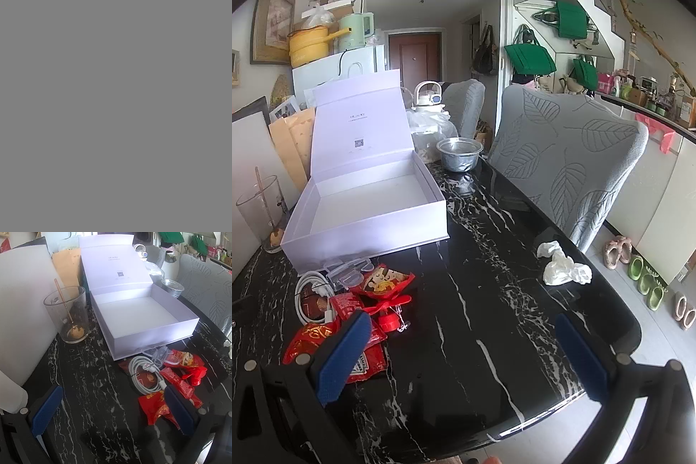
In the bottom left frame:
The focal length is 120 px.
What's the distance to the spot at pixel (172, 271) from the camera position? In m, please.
Around 1.841 meters.

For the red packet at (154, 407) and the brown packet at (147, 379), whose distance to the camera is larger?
The brown packet is farther.

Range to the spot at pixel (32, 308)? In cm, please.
I'd estimate 20.7 centimeters.

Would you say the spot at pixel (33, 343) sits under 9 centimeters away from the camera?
No

